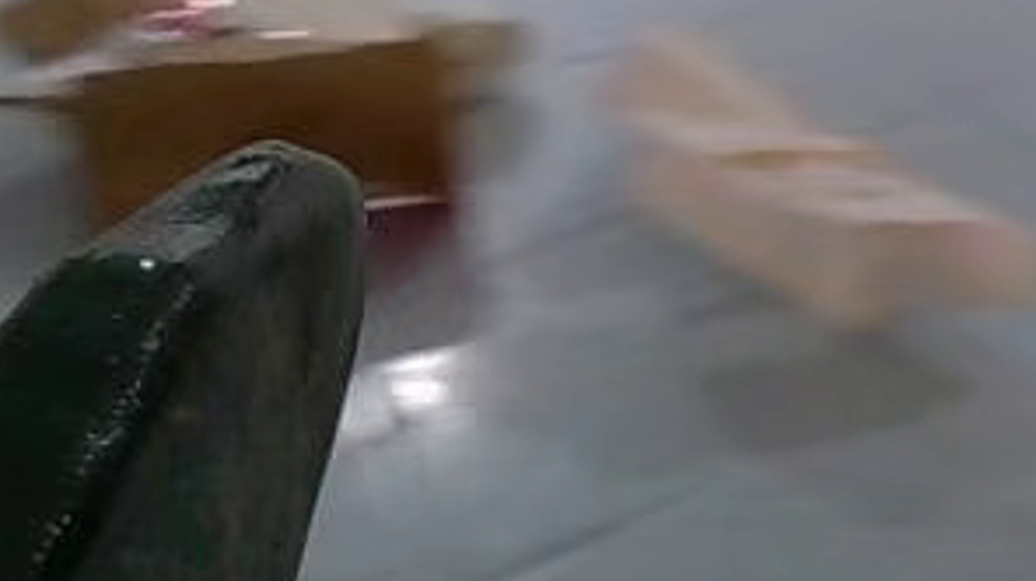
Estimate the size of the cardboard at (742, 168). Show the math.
True span ≈ 10.5 cm
Endpoints: (611, 93), (981, 306)
Span in pixels = √((981 − 611)² + (306 − 93)²) = 427 px
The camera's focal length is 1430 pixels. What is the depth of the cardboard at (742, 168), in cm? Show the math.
Depth = focal length × true span ÷ span in pixels = 1430 × 10.5 ÷ 427 = 35.2 cm
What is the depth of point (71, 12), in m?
0.445
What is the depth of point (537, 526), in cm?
27.3
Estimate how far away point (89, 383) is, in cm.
6.7
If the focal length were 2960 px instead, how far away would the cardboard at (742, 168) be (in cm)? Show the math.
Depth = focal length × true span ÷ span in pixels = 2960 × 10.5 ÷ 427 = 72.8 cm
